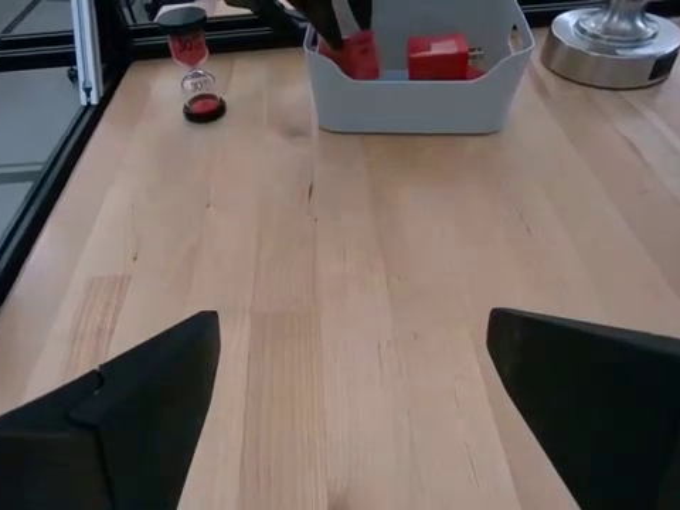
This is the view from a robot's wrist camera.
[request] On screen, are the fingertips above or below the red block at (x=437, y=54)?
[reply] Below.
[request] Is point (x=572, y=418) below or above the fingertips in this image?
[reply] Below.
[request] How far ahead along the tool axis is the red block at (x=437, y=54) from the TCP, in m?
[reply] Approximately 0.36 meters.
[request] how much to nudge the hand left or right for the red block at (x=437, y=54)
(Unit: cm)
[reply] Right: 10 centimeters.
